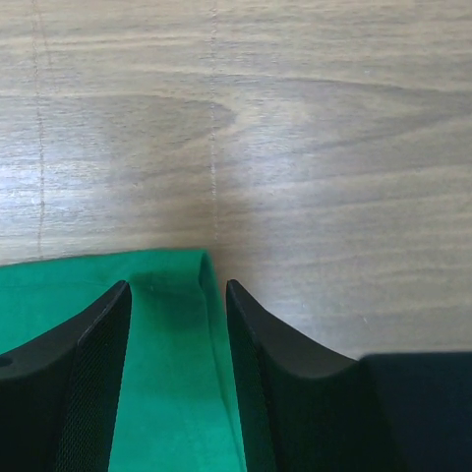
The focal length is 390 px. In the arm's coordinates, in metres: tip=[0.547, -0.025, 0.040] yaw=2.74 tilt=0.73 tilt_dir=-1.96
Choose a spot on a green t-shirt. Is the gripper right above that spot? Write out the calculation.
Green t-shirt: pixel (169, 333)
Spot straight below the gripper: (178, 280)
Error right in the image ≈ -0.005 m
Error up in the image ≈ -0.024 m
Image right, in the arm's axes = (cos(yaw), sin(yaw)) = (cos(2.74), sin(2.74)) = (-0.920, 0.391)
Image up, in the arm's axes = (-sin(yaw), cos(yaw)) = (-0.391, -0.920)
Move = error right × image right + error up × image up = -0.005 × (-0.920, 0.391) + (-0.024) × (-0.391, -0.920) = (0.014, 0.020) m
Target = tip + move = (0.547, -0.025) + (0.014, 0.020) = (0.561, -0.005) m
Length of the move = √(0.014² + 0.020²) = 0.024 m
Lined up (within 0.02 m)? 0.024 ≥ 0.02, so no
